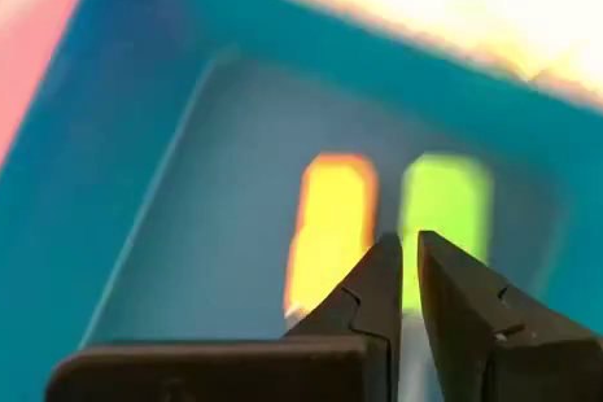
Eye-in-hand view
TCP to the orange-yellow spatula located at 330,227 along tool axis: 5.3 centimetres
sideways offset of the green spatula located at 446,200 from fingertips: right 2.2 centimetres
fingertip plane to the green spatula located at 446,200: 5.8 centimetres
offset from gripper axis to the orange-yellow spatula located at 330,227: left 2.4 centimetres; down 2.2 centimetres
